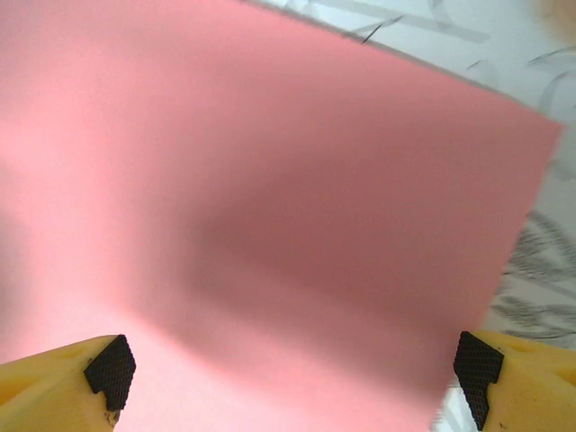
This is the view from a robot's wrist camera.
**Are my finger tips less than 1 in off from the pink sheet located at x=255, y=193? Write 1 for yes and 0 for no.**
0

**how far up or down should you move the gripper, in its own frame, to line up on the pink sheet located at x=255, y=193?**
up: 1.2 in

